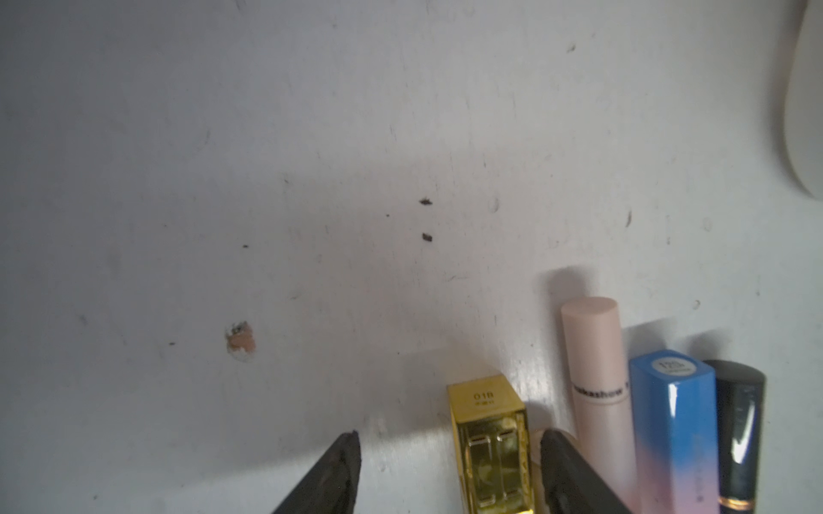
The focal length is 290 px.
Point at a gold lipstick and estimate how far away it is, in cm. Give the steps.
Location: (490, 444)
Edge pixels: (456, 450), (528, 443)
Size in the image = sqrt((528 - 456)^2 + (450 - 443)^2) = 72 px
True size: about 2.4 cm
Distance from the camera = focal length * true size / size in the image = 290 * 2.4 / 72 = 9.7 cm
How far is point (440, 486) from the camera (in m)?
0.12
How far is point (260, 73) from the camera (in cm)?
8.8
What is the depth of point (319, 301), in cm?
10.0
